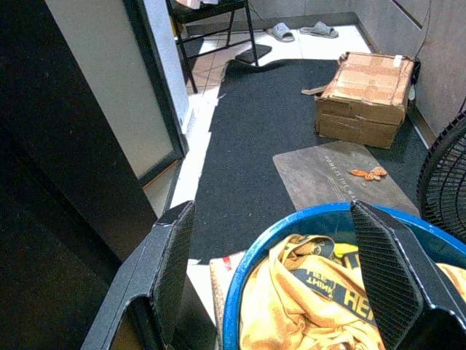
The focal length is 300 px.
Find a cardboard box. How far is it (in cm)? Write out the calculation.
Location: (361, 107)
Edges: (325, 89), (406, 104)
Span in the image = √((406 − 325)² + (104 − 89)²) = 82 px
True span ≈ 28.0 cm
Distance = focal length × true span ÷ span in the image = 300 × 28.0 ÷ 82 = 102.4 cm
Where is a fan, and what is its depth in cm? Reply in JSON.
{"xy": [442, 184], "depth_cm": 45.1}
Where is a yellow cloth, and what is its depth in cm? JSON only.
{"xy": [304, 302], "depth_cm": 31.6}
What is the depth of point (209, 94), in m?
1.524
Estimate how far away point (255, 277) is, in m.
0.334
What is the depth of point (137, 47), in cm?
90.6
